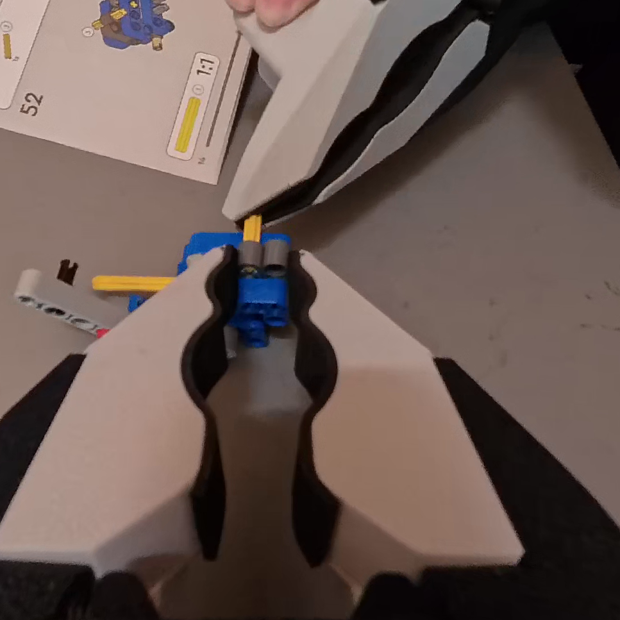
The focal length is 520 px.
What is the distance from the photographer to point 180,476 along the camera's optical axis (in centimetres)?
7.1

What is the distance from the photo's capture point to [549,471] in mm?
78

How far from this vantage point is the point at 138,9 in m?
0.204

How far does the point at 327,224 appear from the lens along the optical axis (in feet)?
0.665

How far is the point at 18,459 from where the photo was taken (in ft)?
0.234

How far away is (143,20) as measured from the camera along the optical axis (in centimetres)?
20.3

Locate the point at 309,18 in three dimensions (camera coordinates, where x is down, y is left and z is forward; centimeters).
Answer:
(-8.0, 0.1, 14.3)

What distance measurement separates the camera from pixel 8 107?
18.4cm

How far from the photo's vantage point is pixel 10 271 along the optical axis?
0.528ft

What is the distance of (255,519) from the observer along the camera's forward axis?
150 mm
